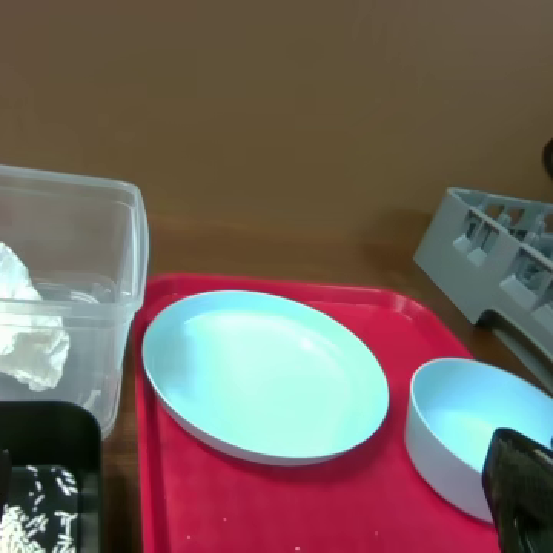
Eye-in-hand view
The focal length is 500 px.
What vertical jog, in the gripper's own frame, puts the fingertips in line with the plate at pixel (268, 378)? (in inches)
6.5 inches down
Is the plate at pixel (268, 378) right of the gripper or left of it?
right
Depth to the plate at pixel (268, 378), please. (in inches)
approximately 15.1 inches
